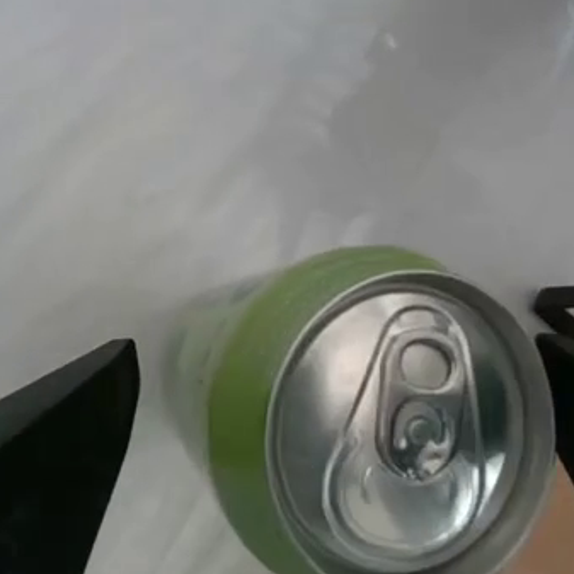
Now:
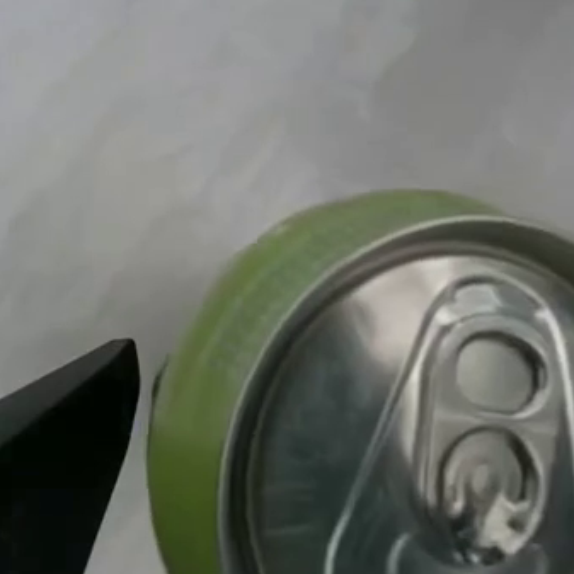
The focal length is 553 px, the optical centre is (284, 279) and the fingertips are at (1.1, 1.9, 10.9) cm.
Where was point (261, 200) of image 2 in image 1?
[234, 231]
